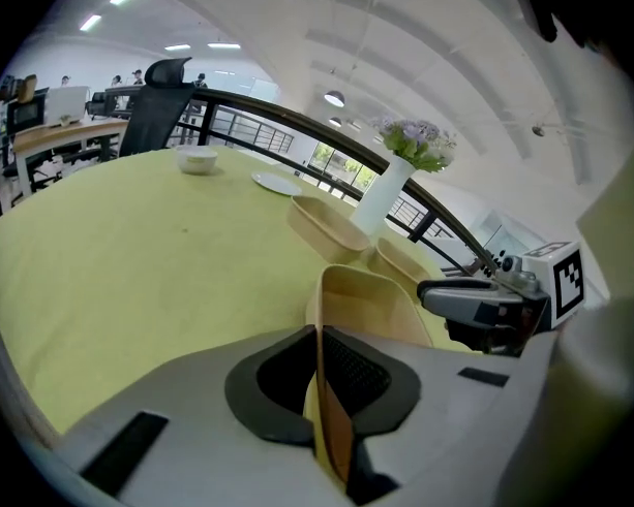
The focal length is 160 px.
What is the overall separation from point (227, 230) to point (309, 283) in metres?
0.136

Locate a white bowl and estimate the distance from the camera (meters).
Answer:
(195, 160), 0.238 meters

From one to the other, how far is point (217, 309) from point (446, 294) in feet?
0.699

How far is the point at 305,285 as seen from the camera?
19.6 cm

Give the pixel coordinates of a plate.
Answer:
(277, 183)

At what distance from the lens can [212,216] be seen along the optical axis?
20.6cm

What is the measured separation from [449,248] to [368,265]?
3022mm

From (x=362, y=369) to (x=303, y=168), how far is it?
2.730ft

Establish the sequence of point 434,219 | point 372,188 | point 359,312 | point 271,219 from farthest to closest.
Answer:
point 434,219
point 372,188
point 271,219
point 359,312

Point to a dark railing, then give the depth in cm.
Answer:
[267,115], 57.3 cm

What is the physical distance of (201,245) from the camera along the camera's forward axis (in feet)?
0.528

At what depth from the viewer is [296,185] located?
1.566ft

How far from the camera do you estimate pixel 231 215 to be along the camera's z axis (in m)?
0.228

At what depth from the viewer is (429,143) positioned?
10.72 inches

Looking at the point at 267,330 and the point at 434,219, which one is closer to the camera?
the point at 267,330

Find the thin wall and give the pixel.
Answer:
[333,431]

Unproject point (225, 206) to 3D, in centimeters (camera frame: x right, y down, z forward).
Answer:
(-15.6, -8.1, 24.0)

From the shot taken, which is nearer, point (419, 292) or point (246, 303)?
point (246, 303)

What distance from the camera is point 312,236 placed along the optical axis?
261 millimetres

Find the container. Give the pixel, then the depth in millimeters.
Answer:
[371, 300], 170 millimeters

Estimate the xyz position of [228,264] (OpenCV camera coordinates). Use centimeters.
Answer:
(-10.0, 1.3, 16.2)

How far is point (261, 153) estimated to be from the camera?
69.9 centimetres
